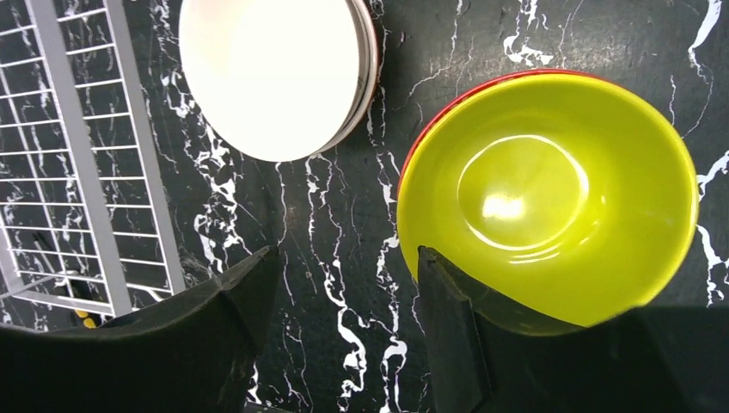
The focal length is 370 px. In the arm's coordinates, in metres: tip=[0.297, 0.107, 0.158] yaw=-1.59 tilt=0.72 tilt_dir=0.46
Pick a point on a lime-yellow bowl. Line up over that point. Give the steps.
Lime-yellow bowl: at (548, 195)
Spot straight below the gripper: (424, 190)
Error right in the picture ≈ 0.080 m
Error up in the picture ≈ 0.013 m
Picture right, in the arm's axes = (cos(yaw), sin(yaw)) = (cos(-1.59), sin(-1.59)) = (-0.019, -1.000)
Picture up, in the arm's axes = (-sin(yaw), cos(yaw)) = (1.000, -0.019)
Move = error right · picture right + error up · picture up = 0.080 · (-0.019, -1.000) + 0.013 · (1.000, -0.019) = (0.011, -0.080) m
Target = tip + move = (0.297, 0.107) + (0.011, -0.080) = (0.308, 0.027) m
Distance to move = √(0.011² + (-0.080)²) = 0.081 m
Lined up already (within 0.02 m)? 0.081 ≥ 0.02, so no
